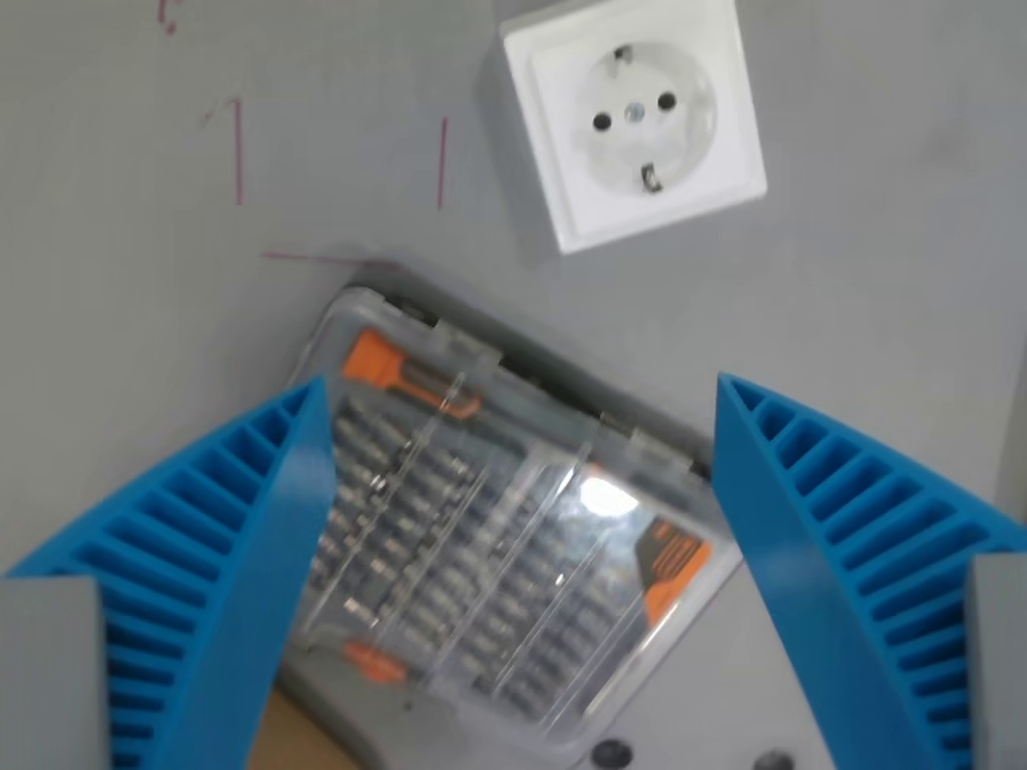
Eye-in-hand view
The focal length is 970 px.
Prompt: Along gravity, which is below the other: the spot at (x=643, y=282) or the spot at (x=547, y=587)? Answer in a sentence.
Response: The spot at (x=643, y=282) is lower.

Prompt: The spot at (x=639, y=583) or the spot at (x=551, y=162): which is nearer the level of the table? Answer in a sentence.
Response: The spot at (x=639, y=583) is lower.

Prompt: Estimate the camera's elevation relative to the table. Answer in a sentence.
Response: It's 32.3 centimetres up.

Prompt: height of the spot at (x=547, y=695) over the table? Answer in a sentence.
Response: It's 2.5 centimetres up.

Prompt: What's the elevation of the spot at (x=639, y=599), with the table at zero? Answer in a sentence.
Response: It's 2.5 centimetres up.

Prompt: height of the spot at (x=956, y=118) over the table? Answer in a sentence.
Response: It's 0.0 centimetres up.

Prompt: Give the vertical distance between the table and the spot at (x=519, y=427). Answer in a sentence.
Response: Its height is 1.8 centimetres.

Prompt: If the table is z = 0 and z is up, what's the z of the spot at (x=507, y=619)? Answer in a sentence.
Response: Its height is 2.2 centimetres.

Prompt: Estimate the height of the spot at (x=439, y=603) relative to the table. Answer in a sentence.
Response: It's 2.1 centimetres up.

